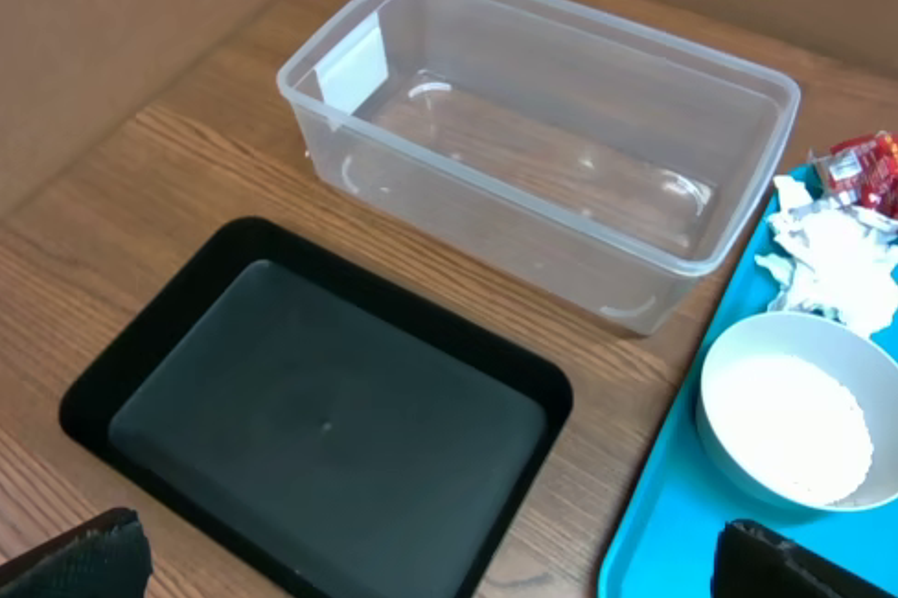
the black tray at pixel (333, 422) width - 10.7 inches
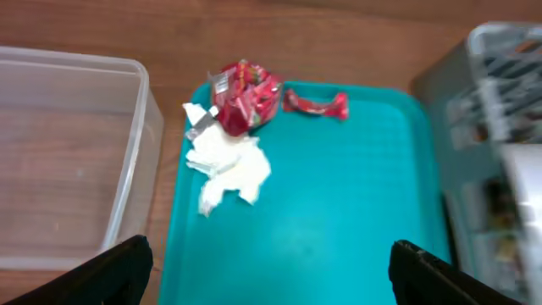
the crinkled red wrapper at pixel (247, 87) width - 3.2 inches
